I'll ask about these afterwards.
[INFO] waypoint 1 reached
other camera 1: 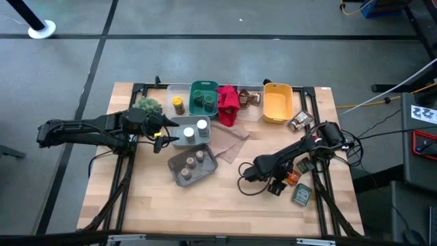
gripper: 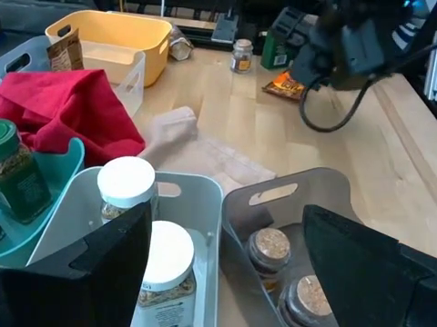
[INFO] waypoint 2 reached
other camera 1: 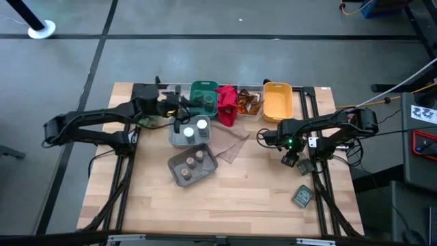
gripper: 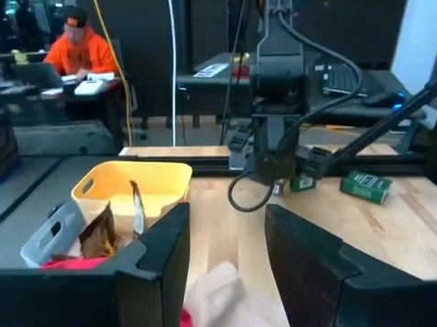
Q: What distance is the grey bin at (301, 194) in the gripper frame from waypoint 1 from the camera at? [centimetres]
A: 31.8 centimetres
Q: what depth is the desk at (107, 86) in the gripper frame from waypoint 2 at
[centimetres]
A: 220.4 centimetres
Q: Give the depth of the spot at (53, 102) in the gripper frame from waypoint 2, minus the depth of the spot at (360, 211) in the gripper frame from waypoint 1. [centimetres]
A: 167.6 centimetres
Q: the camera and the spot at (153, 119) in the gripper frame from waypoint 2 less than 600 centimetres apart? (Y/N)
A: Y
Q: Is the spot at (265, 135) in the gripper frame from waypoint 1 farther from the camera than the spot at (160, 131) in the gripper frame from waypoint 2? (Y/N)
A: N
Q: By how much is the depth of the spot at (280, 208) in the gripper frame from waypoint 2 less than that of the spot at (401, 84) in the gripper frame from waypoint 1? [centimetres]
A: 57.8 centimetres
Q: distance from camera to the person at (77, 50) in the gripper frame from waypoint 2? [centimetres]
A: 270.0 centimetres
